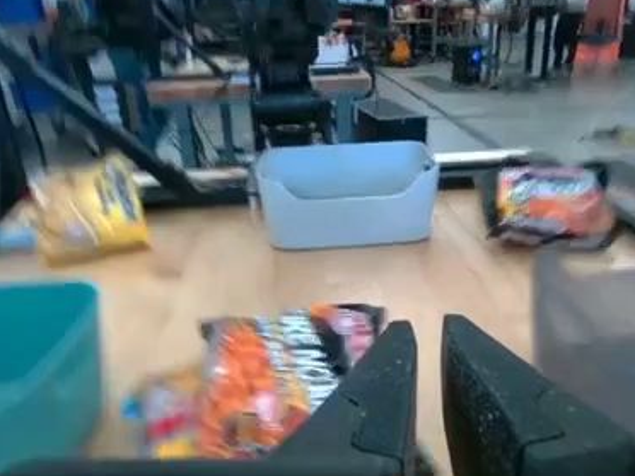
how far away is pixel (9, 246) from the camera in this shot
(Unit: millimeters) 663 mm.
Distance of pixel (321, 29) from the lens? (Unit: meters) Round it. 0.55 m.
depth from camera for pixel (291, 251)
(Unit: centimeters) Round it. 61 cm.
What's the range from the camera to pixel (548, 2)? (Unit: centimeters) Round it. 528 cm.
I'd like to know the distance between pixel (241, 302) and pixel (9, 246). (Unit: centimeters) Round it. 32 cm.
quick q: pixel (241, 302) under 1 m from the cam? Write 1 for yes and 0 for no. 1
